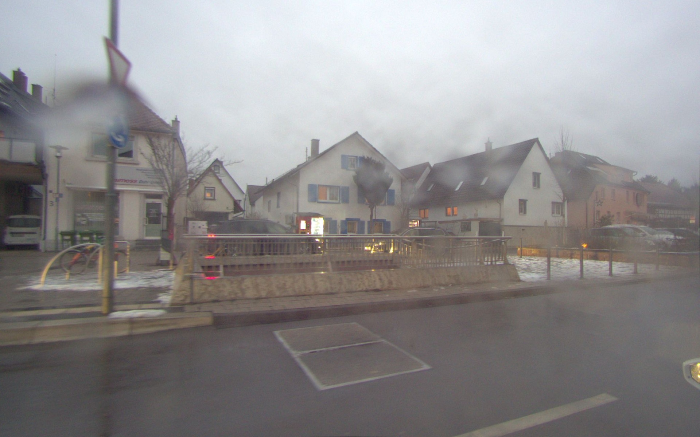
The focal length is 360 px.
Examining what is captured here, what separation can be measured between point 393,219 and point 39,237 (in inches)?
815

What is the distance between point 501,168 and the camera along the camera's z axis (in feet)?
108

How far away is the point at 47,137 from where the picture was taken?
58.2ft

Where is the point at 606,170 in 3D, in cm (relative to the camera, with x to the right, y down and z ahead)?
(3284, -631, 4651)

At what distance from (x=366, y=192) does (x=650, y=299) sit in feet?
58.8

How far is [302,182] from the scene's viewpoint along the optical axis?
24.3 m

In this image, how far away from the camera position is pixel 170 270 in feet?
32.6

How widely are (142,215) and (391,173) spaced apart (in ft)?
54.0

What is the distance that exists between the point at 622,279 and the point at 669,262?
604 cm

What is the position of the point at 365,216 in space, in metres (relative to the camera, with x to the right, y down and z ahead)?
(0.95, -0.36, 26.06)

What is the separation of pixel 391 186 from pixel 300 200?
23.3 ft

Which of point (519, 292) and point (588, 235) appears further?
point (588, 235)

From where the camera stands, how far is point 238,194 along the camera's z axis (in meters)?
51.8

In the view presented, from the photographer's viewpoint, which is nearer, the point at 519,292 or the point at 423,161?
the point at 519,292

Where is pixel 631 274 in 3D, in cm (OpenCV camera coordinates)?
(818, 150, 1055)

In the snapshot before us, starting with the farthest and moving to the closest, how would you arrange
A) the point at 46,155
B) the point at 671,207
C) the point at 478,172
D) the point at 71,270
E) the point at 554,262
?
the point at 671,207, the point at 478,172, the point at 46,155, the point at 554,262, the point at 71,270

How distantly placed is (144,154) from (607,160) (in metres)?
59.5

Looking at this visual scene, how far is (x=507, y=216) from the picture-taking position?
102ft

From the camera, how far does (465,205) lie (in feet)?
114

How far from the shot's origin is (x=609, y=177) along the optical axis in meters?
45.9

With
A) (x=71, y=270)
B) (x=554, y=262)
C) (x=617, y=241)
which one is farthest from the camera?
(x=617, y=241)

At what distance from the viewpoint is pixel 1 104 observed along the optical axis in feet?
60.6

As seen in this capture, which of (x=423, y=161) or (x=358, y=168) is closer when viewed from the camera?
(x=358, y=168)
